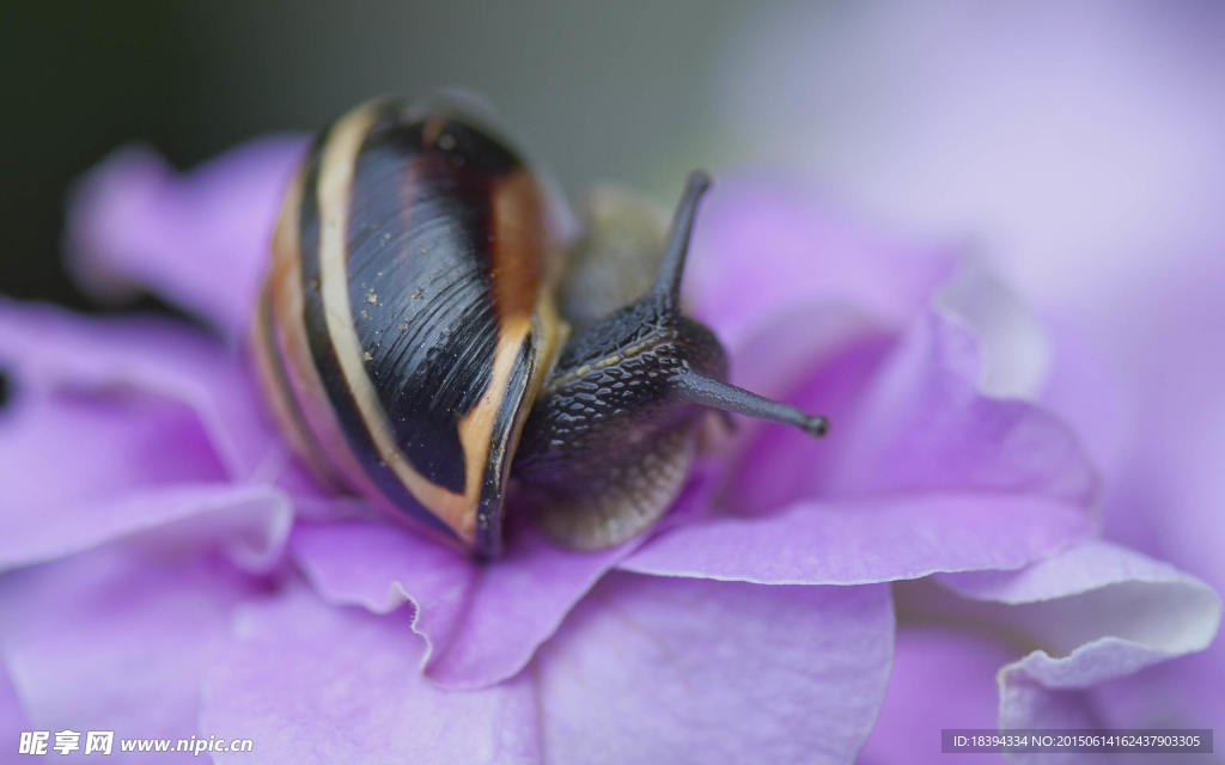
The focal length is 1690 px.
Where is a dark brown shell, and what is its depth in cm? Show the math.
Position in the image: (410, 313)
Opposite edges: (400, 104), (421, 522)
Span in pixels = √((421 − 400)² + (522 − 104)²) = 419 px
Physical span ≈ 1.8 cm
Depth = focal length × physical span ÷ span in pixels = 1690 × 1.8 ÷ 419 = 7.3 cm
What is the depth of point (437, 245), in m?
0.071
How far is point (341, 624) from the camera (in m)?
0.074
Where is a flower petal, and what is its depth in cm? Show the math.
Position in the image: (865, 540)
Opposite edges: (619, 565), (1092, 525)
Span in pixels = √((1092 − 619)² + (565 − 525)²) = 475 px
Physical span ≈ 2.0 cm
Depth = focal length × physical span ÷ span in pixels = 1690 × 2.0 ÷ 475 = 7.1 cm
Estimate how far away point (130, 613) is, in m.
0.079
